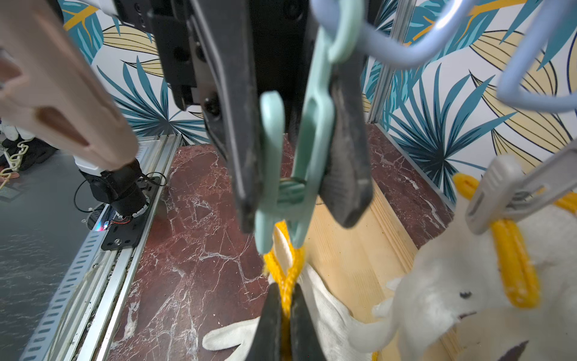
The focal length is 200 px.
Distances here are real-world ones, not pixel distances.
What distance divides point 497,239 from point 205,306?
1.311ft

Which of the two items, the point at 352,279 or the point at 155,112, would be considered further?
the point at 155,112

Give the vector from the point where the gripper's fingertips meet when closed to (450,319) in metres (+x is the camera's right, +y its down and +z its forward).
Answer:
(0.093, 0.023, 0.019)

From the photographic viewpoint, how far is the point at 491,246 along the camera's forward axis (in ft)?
0.320

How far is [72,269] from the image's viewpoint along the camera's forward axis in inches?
15.87

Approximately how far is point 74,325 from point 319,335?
1.335 feet

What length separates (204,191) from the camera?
0.544 metres

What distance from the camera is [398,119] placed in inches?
26.76

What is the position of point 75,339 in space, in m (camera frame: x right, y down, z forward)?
(-0.336, 0.245, 0.328)

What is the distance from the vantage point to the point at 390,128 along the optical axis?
72.3 cm

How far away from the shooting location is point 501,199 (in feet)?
0.294

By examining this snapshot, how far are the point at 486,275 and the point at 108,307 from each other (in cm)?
51.5

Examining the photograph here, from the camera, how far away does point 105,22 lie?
0.508 meters

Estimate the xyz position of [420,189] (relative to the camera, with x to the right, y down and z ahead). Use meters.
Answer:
(0.358, 0.030, 0.528)

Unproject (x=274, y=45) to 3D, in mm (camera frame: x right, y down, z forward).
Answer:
(-4, -54, 89)

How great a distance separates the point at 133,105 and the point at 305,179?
2.590 feet

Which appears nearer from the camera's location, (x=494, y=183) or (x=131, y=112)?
(x=494, y=183)

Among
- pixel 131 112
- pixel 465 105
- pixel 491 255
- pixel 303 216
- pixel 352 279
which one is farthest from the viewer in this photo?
pixel 131 112

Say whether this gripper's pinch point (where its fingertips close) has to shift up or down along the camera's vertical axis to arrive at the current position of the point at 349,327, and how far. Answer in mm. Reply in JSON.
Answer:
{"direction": "down", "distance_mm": 168}

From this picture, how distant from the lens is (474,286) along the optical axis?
0.105 m

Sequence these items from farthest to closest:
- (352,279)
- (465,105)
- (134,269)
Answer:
(465,105) > (134,269) > (352,279)

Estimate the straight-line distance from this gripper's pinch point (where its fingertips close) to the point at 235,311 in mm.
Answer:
316

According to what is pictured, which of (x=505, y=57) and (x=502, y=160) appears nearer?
(x=502, y=160)

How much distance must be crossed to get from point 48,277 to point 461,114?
93.1cm

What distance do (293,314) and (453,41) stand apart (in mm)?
659

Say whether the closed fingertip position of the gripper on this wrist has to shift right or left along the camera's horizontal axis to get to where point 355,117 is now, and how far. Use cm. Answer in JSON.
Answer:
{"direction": "right", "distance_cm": 1.7}

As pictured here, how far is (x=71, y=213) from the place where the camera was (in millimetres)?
496
